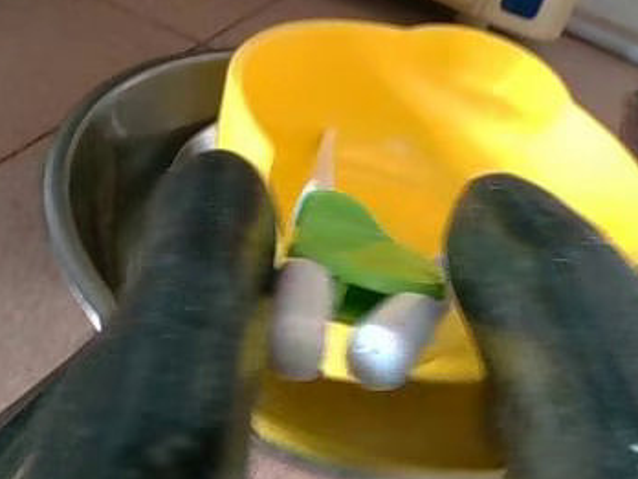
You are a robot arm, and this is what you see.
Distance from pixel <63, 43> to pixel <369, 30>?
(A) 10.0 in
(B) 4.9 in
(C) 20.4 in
(B) 4.9 in
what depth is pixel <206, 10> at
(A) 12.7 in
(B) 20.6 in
(A) 12.7 in
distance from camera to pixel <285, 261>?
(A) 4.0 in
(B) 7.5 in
(A) 4.0 in
